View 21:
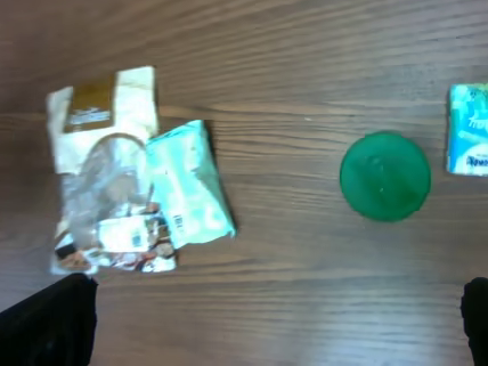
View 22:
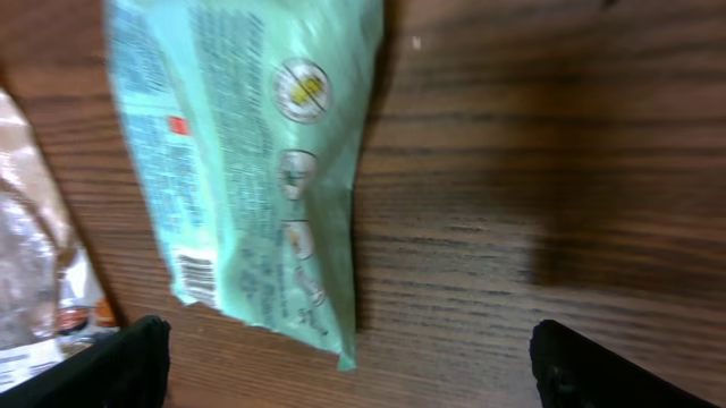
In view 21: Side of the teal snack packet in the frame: right.
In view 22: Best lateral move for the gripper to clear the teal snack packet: right.
